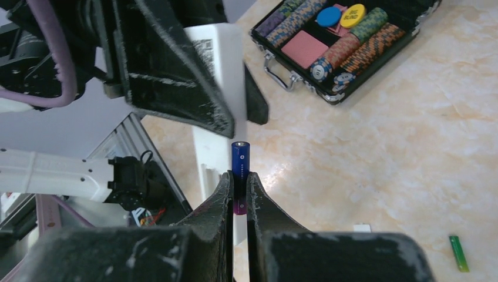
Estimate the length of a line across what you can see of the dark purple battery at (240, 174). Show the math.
Real size: about 4.1 cm
Edges: (240, 141), (240, 214)
Apparent size = 214 - 141 = 73 px
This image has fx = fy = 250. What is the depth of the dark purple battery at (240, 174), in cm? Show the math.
Distance = focal length * real size / apparent size = 250 * 4.1 / 73 = 14.0 cm
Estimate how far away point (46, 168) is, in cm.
38.5
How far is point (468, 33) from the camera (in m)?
0.432
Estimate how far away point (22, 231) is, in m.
0.729
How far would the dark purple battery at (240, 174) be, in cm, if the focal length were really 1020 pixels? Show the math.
Distance = focal length * real size / apparent size = 1020 * 4.1 / 73 = 57.3 cm
